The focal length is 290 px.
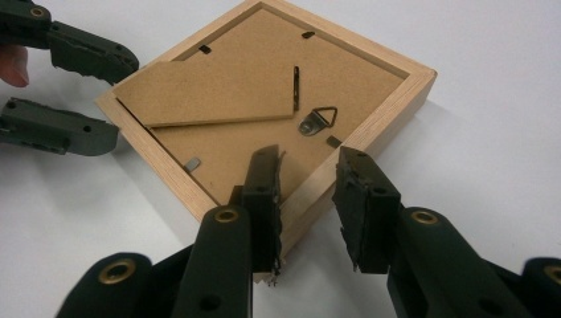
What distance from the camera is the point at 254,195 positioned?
7.0 centimetres

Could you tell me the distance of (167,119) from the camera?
131 millimetres

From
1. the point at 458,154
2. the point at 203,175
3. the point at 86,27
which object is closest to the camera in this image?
the point at 203,175

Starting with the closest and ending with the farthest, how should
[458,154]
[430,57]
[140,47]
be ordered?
[458,154] < [430,57] < [140,47]

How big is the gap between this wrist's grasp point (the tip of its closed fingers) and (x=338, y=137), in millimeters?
24

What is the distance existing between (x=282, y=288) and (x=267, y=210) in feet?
0.205

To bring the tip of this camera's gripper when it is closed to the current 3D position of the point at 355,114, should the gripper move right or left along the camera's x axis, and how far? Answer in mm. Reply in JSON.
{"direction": "right", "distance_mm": 24}

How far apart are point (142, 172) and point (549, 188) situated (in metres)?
0.196

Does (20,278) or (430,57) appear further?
(430,57)

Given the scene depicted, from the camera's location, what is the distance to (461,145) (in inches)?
5.63

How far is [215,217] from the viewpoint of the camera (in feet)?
0.220

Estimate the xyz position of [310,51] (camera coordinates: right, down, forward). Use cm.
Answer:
(1.6, -5.7, 15.1)

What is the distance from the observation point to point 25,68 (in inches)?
6.05

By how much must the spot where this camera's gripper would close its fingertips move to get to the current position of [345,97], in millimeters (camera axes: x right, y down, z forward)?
(22, -35, 20)

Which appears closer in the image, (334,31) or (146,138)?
(146,138)

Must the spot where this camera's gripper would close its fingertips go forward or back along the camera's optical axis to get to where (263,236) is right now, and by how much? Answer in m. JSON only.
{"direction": "back", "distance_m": 0.040}

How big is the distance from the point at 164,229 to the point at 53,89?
0.145 metres

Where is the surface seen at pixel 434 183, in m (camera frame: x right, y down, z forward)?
(0.072, 0.012, 0.134)

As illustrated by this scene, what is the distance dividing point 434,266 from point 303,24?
144 mm

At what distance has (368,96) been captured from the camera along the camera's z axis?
131 mm

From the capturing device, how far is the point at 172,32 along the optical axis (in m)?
0.219

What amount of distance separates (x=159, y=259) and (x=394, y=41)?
18.7 cm

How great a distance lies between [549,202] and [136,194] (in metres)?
0.193

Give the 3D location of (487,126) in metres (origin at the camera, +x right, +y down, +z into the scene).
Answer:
(0.107, -0.017, 0.147)

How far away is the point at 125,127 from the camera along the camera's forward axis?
0.443 ft

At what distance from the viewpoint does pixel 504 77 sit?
0.162 meters

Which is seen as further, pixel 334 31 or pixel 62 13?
pixel 62 13
